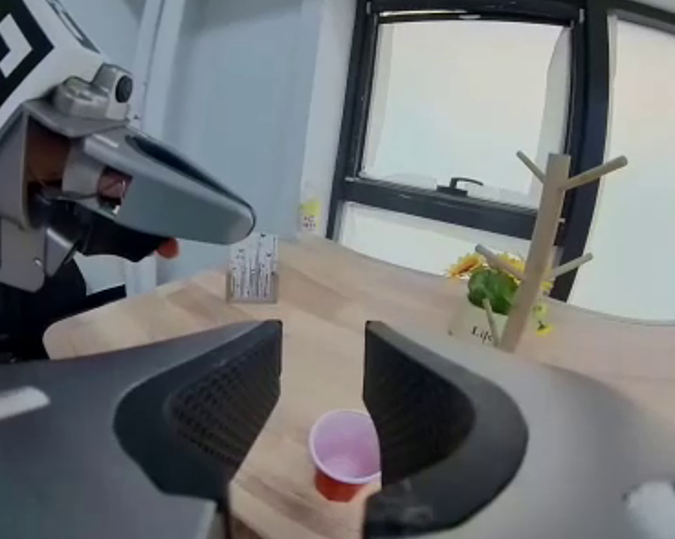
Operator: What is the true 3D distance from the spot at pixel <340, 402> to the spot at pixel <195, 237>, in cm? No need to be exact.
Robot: 31 centimeters
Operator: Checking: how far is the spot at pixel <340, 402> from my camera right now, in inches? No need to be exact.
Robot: 15 inches
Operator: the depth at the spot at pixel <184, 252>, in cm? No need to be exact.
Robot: 121 centimeters
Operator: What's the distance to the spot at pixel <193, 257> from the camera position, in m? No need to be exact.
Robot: 1.19 meters
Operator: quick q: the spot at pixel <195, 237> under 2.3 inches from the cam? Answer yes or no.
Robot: no
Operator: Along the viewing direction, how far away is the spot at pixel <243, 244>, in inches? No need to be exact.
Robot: 20 inches
